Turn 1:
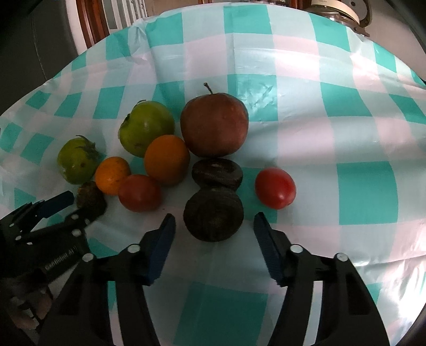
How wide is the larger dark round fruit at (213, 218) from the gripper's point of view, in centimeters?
4.0 cm
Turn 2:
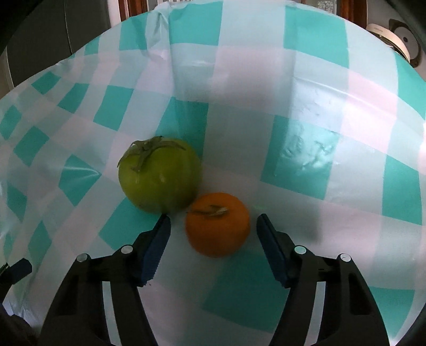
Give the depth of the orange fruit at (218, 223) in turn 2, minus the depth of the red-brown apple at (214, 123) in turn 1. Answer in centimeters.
-2.7 cm
